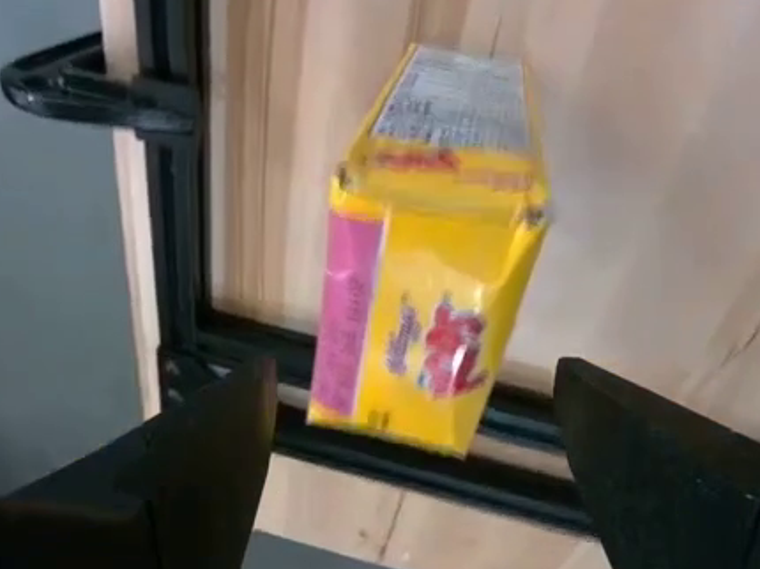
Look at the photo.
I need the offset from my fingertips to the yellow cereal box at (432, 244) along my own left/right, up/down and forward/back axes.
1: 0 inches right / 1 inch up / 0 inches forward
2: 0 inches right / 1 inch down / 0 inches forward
1
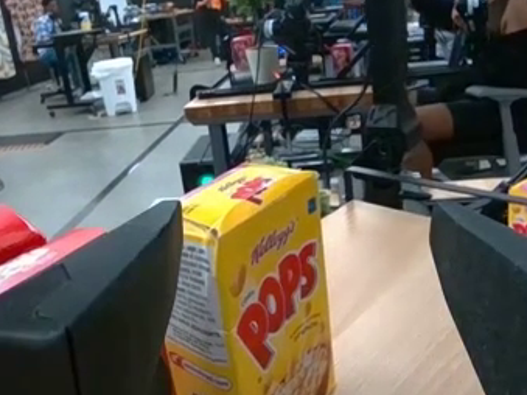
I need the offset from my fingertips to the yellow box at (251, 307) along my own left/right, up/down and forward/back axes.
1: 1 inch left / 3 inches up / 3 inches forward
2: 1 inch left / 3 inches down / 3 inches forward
2
